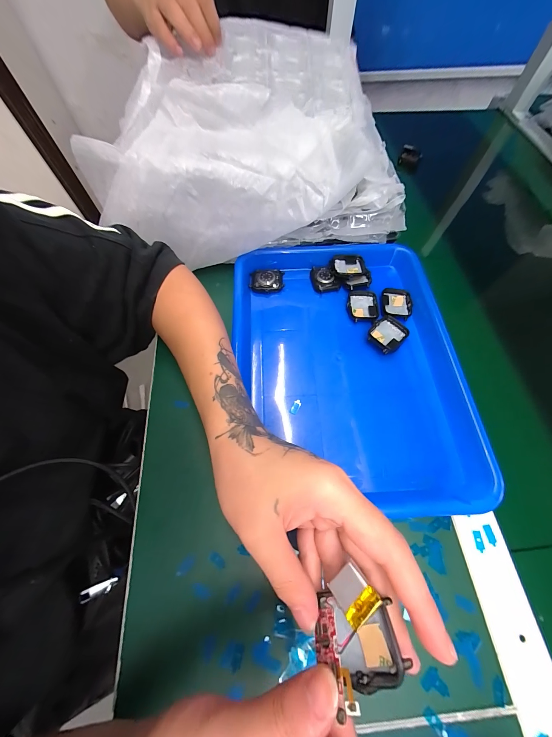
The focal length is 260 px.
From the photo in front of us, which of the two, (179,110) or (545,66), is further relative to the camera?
(545,66)

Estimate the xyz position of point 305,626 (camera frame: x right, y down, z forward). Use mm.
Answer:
(16, 139, 141)

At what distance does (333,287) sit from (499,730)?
0.418 meters

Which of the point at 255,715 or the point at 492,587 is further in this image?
the point at 492,587

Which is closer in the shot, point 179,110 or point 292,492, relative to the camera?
point 292,492

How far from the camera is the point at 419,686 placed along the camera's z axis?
201mm

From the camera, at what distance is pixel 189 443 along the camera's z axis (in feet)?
0.919

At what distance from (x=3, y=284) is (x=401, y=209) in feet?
1.383

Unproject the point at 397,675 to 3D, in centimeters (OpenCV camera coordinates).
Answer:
(5.7, 14.6, 12.4)

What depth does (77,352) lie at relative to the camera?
0.263 m

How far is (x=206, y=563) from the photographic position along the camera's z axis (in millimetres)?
235

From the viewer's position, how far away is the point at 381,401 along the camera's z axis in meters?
0.314

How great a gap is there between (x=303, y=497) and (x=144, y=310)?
0.236 meters

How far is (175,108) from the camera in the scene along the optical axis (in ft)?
0.900

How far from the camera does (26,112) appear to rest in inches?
31.38

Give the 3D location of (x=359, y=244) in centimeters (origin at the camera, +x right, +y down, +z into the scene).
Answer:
(11.7, -17.4, 36.6)

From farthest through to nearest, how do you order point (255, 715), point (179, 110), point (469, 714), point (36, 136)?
point (36, 136)
point (179, 110)
point (469, 714)
point (255, 715)

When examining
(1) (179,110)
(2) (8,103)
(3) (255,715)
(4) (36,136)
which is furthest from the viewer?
(4) (36,136)

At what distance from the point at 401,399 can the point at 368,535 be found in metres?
0.203

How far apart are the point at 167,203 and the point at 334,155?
0.633 ft

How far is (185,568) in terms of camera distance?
0.765 feet

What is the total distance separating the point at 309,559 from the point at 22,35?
1578mm

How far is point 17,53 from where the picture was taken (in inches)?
30.77
